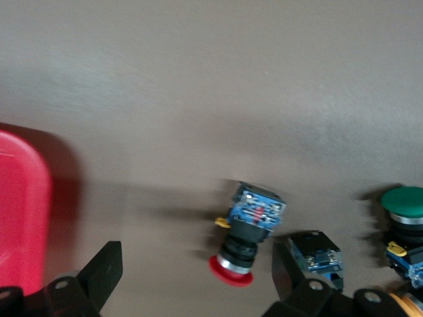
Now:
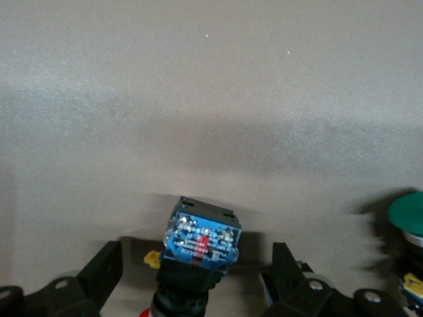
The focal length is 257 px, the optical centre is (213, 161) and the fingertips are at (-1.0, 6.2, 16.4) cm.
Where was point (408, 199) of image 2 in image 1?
[396, 191]
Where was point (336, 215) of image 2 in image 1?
[345, 200]
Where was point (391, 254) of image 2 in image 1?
[381, 229]
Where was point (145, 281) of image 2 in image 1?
[212, 238]
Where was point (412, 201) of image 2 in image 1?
[399, 192]
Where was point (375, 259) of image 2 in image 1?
[369, 232]
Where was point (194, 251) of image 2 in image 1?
[254, 216]
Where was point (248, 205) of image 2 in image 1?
[285, 189]
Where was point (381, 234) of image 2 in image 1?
[375, 214]
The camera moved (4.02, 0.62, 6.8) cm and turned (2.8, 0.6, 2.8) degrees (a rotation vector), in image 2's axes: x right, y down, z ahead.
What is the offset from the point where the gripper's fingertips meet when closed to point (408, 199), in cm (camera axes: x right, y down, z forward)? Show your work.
Same point in image 1: (396, 191)
Lens distortion: small, but the point shifts too little to triangulate reliably
Estimated depth ≈ 14.9 cm
Right of the camera ≈ 11.5 cm
Down from the camera ≈ 2.2 cm
From the fingertips = (right, down, depth) − fingertips = (11.5, 2.2, 14.9) − (-1.0, 6.2, 16.4) = (12.5, -4.0, -1.5) cm
Between the fingers? no
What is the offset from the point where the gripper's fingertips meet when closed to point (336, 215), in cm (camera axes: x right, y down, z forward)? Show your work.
Same point in image 1: (345, 200)
Lens distortion: small
Without the rotation = (345, 200) rotated by (-2.8, -0.6, -2.8) degrees = (345, 206)
Disparity in x = 345 − 336 = 9 px, too small to triangulate
Estimated depth ≈ 15.6 cm
Right of the camera = (x − centre x) × depth ÷ focal length = (336 − 213) × 15.6 ÷ 257 = 7.5 cm
Down from the camera = (y − centre y) × depth ÷ focal length = (215 − 161) × 15.6 ÷ 257 = 3.3 cm
From the fingertips = (right, down, depth) − fingertips = (7.5, 3.3, 15.6) − (-1.0, 6.2, 16.4) = (8.5, -2.9, -0.8) cm
Between the fingers? no
